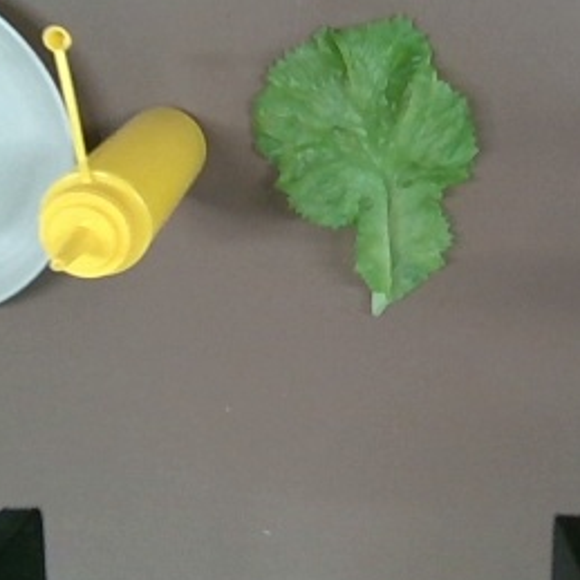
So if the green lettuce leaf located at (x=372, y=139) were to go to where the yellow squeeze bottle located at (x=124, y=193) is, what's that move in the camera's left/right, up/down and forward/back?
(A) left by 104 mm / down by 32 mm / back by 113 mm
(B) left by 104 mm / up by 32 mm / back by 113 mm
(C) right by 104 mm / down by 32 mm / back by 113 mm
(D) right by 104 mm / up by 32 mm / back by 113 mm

(A)

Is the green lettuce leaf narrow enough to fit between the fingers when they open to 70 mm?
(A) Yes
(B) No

(B)

